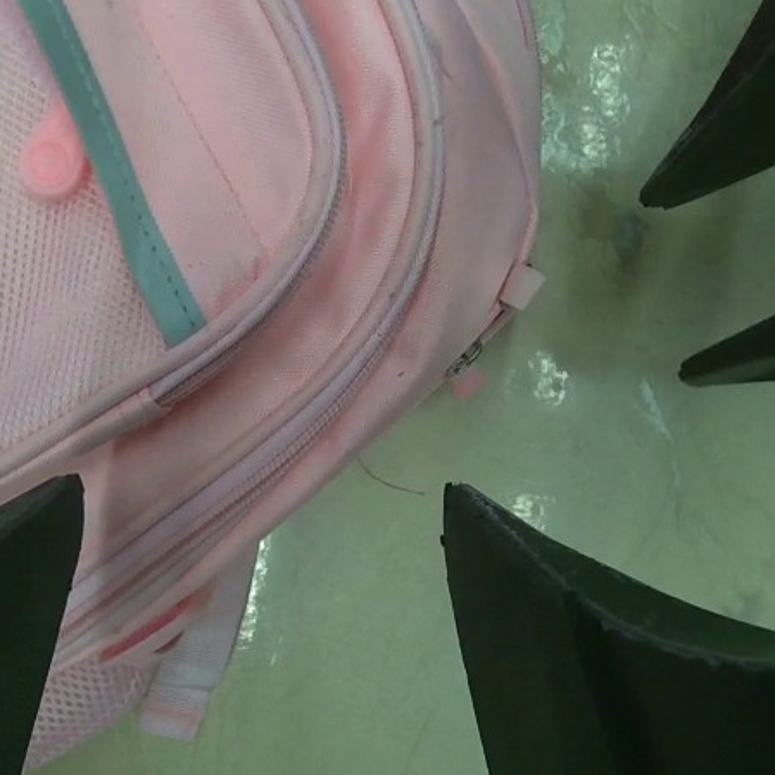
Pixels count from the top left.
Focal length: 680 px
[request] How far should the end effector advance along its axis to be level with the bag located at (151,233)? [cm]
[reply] 4.1 cm in the pointing direction.
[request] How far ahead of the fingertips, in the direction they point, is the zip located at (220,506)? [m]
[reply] It's 0.005 m.
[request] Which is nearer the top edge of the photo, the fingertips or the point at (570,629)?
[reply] The fingertips are nearer the top of the photo than the point at (570,629).
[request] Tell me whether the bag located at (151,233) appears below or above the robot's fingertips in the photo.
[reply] In the photo, the bag located at (151,233) is above the robot's fingertips.
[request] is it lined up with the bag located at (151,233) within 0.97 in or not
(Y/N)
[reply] N
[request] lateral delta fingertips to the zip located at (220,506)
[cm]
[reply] Roughly 1.0 cm to the left for the zip located at (220,506).
